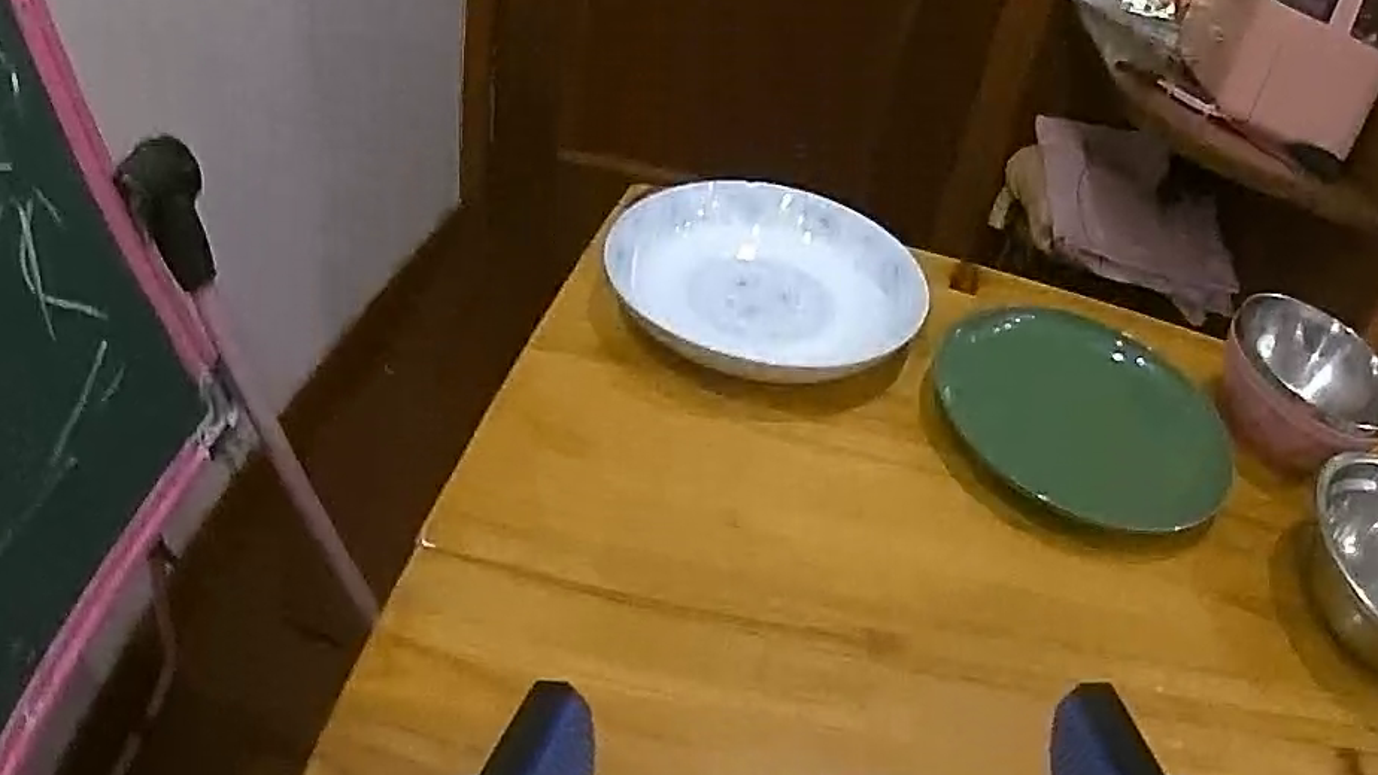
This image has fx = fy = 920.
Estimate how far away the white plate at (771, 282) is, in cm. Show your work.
Actual span ≈ 17.9 cm
Edges: (604, 244), (924, 318)
Apparent span = √((924 - 604)² + (318 - 244)²) = 328 px
Depth = focal length × actual span / apparent span = 920 × 17.9 / 328 = 50.2 cm
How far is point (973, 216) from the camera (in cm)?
148.5
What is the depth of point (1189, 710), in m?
0.372
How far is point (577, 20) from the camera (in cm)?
133.5
